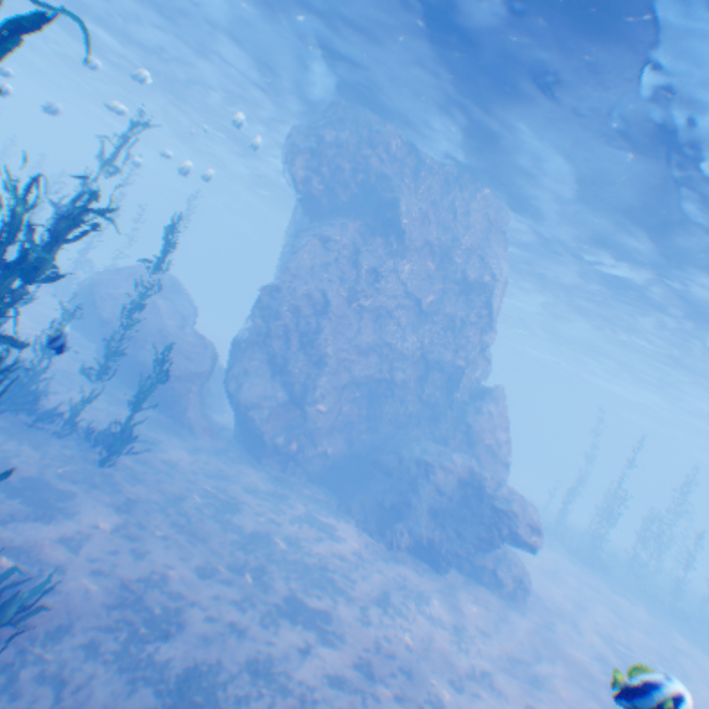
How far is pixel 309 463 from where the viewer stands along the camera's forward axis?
2038 cm

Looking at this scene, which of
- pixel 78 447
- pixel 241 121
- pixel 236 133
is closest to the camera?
pixel 78 447

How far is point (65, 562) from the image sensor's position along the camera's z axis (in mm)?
9975

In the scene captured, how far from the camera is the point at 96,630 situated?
8.99m

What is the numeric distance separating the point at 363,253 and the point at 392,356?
3805mm

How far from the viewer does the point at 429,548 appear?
17.8 metres

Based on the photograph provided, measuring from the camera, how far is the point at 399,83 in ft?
56.5

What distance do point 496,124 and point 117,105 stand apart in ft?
40.2

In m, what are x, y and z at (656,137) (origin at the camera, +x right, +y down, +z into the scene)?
(7.46, -5.36, 12.96)

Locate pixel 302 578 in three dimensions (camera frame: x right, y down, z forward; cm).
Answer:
(-100, 462, 1294)

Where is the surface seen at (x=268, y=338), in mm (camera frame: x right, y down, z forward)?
(-2734, -648, 19389)

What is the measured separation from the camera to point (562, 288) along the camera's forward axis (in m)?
30.6

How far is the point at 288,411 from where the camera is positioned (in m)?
19.6

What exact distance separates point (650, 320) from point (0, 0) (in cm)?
2921

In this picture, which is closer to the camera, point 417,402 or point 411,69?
point 411,69

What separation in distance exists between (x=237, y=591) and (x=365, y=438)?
10395mm

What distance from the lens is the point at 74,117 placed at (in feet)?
216

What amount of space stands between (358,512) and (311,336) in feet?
18.9

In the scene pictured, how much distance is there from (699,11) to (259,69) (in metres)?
17.5

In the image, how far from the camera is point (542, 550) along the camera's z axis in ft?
95.3

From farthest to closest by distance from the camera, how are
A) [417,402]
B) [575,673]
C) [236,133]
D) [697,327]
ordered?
[236,133], [697,327], [417,402], [575,673]

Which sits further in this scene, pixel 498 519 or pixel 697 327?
pixel 697 327

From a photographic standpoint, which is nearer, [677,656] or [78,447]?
[78,447]
